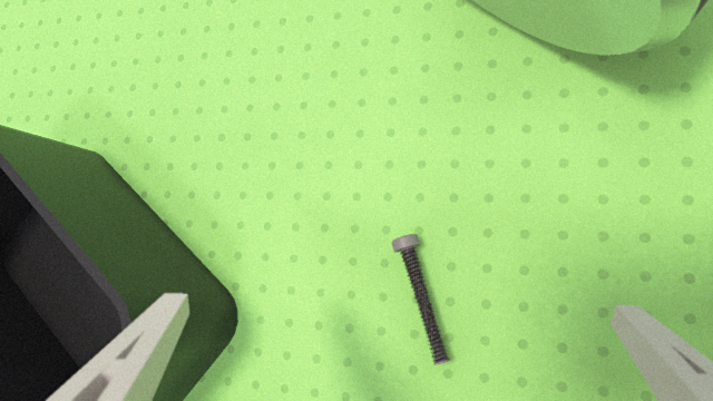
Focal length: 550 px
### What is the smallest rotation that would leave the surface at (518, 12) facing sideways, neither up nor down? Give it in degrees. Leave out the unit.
0

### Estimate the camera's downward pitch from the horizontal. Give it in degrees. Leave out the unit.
70

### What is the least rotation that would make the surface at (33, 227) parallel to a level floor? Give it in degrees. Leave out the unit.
0

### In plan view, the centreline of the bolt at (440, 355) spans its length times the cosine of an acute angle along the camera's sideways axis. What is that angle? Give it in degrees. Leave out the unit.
73

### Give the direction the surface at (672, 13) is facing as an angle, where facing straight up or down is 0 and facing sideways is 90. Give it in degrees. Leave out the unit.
86

